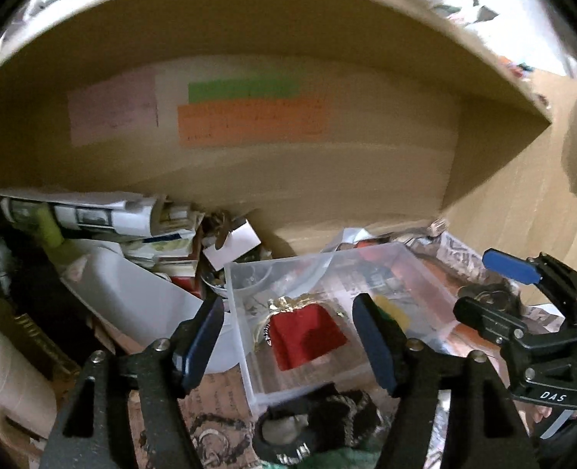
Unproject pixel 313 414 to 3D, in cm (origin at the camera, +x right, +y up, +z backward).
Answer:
(1.7, -11.7, -12.1)

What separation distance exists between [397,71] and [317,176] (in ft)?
0.741

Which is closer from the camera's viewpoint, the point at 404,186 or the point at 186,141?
the point at 186,141

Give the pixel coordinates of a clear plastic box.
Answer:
(246, 358)

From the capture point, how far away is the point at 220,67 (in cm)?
23.7

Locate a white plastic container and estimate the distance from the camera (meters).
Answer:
(134, 296), 0.204 meters

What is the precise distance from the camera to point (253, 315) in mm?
294

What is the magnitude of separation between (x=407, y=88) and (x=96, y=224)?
0.473m

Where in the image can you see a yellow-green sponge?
(395, 314)

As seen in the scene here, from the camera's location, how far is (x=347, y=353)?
0.830ft

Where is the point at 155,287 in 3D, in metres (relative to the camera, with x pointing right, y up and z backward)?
(-0.146, -0.058, -0.224)

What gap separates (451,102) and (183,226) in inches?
20.55

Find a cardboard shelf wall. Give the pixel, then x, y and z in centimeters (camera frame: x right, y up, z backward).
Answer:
(327, 173), at (6.1, 9.7, -36.3)

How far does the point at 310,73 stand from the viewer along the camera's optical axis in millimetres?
270

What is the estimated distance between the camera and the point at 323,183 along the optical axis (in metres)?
0.371

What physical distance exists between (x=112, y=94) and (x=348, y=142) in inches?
14.10

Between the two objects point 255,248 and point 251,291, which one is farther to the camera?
point 255,248

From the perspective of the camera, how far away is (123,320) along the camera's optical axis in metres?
0.191

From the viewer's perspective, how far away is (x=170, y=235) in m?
0.242

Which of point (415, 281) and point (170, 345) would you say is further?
point (415, 281)

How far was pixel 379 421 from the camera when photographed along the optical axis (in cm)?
15.7
